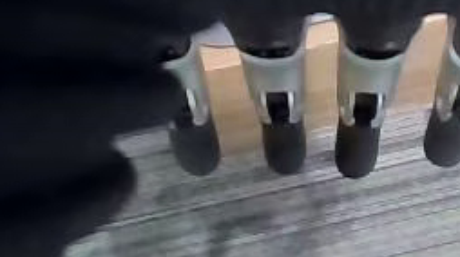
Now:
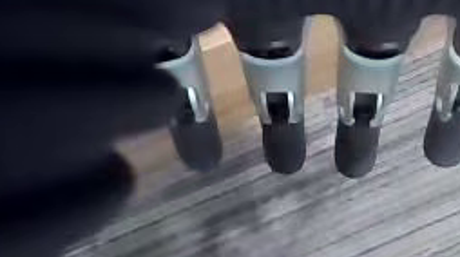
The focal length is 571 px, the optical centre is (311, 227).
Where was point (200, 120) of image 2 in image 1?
on the gripper
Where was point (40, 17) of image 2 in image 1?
on the gripper
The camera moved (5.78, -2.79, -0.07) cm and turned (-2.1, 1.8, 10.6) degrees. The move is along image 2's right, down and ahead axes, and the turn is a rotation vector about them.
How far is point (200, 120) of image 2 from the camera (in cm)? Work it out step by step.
Same point in image 1: it moves with the camera, so can't triangulate
Depth ≈ 18.5 cm
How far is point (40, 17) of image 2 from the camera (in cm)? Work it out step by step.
Same point in image 1: it moves with the camera, so can't triangulate
Depth ≈ 5.5 cm
